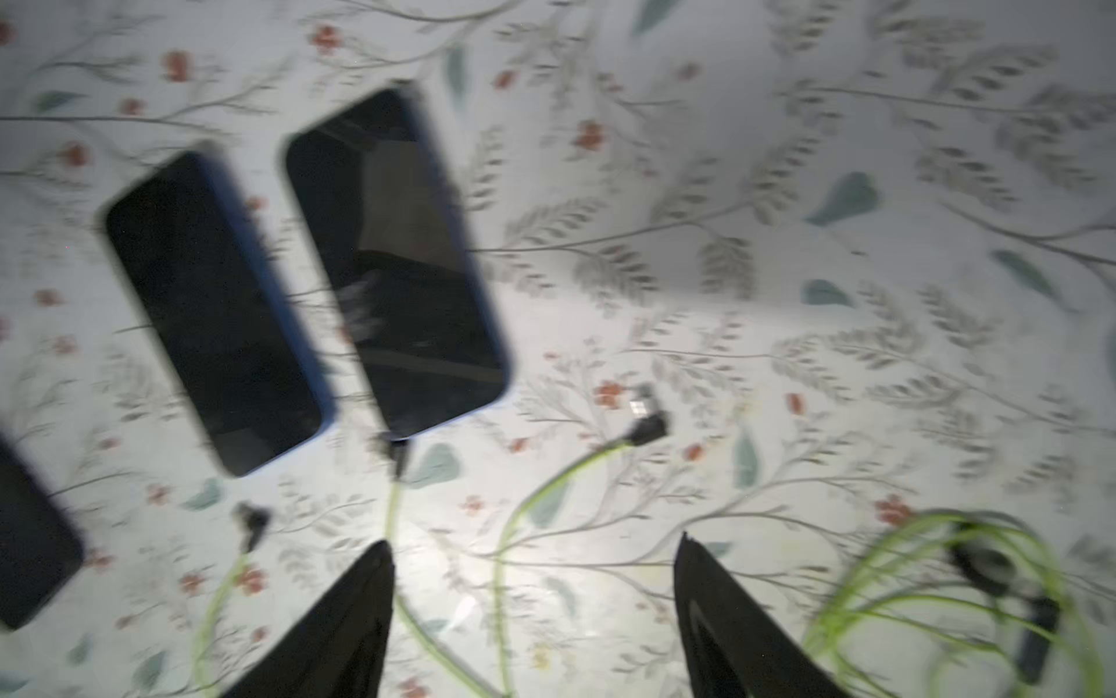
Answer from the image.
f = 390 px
the black phone at (180, 228) max extent: 14.5 cm
the black phone at (180, 228) physical width: 6.7 cm
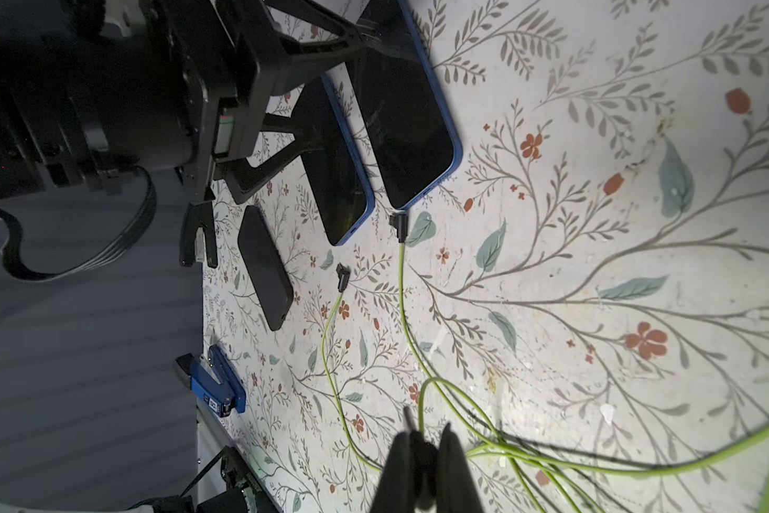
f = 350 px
the phone at (399, 94) max extent: 14.7 cm
